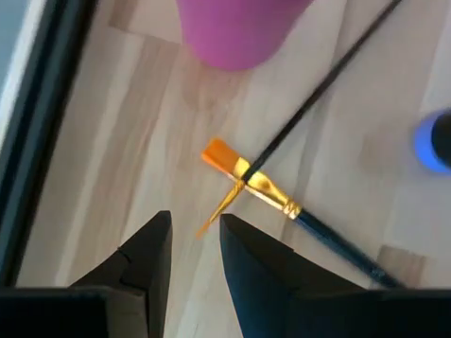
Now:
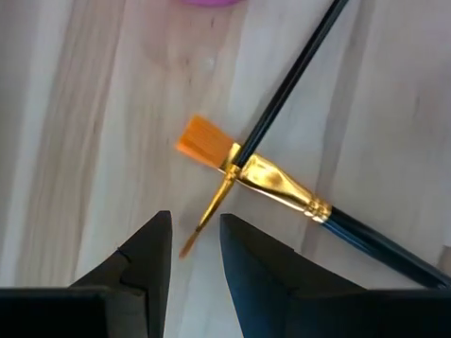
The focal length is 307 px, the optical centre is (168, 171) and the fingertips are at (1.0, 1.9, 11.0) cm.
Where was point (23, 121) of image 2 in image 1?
[97, 135]
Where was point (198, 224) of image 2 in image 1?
[210, 217]
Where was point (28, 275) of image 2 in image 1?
[83, 259]
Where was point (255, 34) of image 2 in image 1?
[258, 90]
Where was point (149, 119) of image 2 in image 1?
[182, 140]
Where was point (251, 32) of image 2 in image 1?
[256, 89]
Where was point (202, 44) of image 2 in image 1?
[222, 95]
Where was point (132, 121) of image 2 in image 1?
[171, 139]
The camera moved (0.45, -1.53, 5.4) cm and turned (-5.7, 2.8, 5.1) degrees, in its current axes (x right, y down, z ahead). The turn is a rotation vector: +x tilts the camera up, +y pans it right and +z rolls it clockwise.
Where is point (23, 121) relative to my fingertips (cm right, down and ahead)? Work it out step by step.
In image 1: (97, 135)
Lens distortion: small
Without the rotation = (97, 135) rotated by (5.7, -2.8, -5.1) degrees = (75, 110)
Parallax in x = 75 - 23 = 52 px
Pixels from centre = 75 - 168 = -93 px
Depth = (focal length * move right - pixels from centre * move ahead) / parallax = (307 * 0.45 - (-93) * 5.4) / 52 = (138.15 - (-502.2)) / 52 = 640.35 / 52 = 12.3 cm
Right of the camera = (x - centre x) * depth / focal length = (23 - 168) * 12.3 / 307 = -5.8 cm
Down from the camera = (y - centre y) * depth / focal length = (121 - 171) * 12.3 / 307 = -2.0 cm
Offset = (right, down, depth) - fingertips = (-5.8, -2.0, 12.3) - (1.0, 1.9, 11.0) = (-6.8, -3.9, 1.3) cm
Between the fingers? no
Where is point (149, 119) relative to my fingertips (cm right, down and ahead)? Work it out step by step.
In image 1: (182, 140)
Lens distortion: small
Without the rotation = (182, 140) rotated by (5.7, -2.8, -5.1) degrees = (163, 108)
Parallax in x = 163 - 149 = 14 px
Pixels from centre = 163 - 168 = -5 px
Depth = (focal length * move right - pixels from centre * move ahead) / parallax = (307 * 0.45 - (-5) * 5.4) / 14 = (138.15 - (-27)) / 14 = 165.15 / 14 = 11.8 cm
Right of the camera = (x - centre x) * depth / focal length = (149 - 168) * 11.8 / 307 = -0.7 cm
Down from the camera = (y - centre y) * depth / focal length = (119 - 171) * 11.8 / 307 = -2.0 cm
Offset = (right, down, depth) - fingertips = (-0.7, -2.0, 11.8) - (1.0, 1.9, 11.0) = (-1.7, -3.9, 0.8) cm
Between the fingers? no
